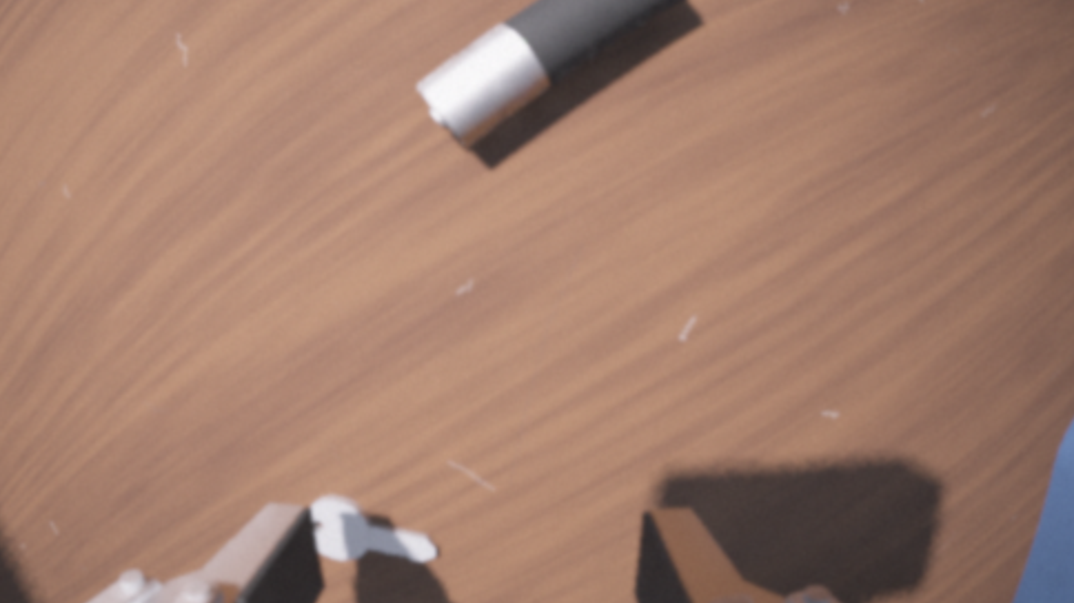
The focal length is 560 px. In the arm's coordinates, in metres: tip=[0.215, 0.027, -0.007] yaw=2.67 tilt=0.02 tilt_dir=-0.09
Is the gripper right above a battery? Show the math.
Battery: pixel (544, 47)
Going straight down, the gripper lands at: (484, 500)
Offset right in the image ≈ 0.014 m
Offset up in the image ≈ 0.109 m
Image right, in the arm's axes = (cos(yaw), sin(yaw)) = (cos(2.67), sin(2.67)) = (-0.891, 0.454)
Image up, in the arm's axes = (-sin(yaw), cos(yaw)) = (-0.454, -0.891)
Move = offset right × image right + offset up × image up = 0.014 × (-0.891, 0.454) + 0.109 × (-0.454, -0.891) = (-0.062, -0.091) m
New position = tip + move = (0.215, 0.027) + (-0.062, -0.091) = (0.153, -0.064) m
Distance to move = √((-0.062)² + (-0.091)²) = 0.110 m
Lined up (within 0.02 m)? 0.110 ≥ 0.02, so no
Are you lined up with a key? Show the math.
Key: pixel (362, 535)
Going straight down, the gripper lands at: (484, 500)
Offset right in the image ≈ -0.034 m
Offset up in the image ≈ -0.011 m
Image right, in the arm's axes = (cos(yaw), sin(yaw)) = (cos(2.67), sin(2.67)) = (-0.891, 0.454)
Image up, in the arm's axes = (-sin(yaw), cos(yaw)) = (-0.454, -0.891)
Move = offset right × image right + offset up × image up = -0.034 × (-0.891, 0.454) + (-0.011) × (-0.454, -0.891) = (0.035, -0.006) m
New position = tip + move = (0.215, 0.027) + (0.035, -0.006) = (0.250, 0.021) m
Distance to move = √(0.035² + (-0.006)²) = 0.036 m
Lined up (within 0.02 m)? 0.036 ≥ 0.02, so no
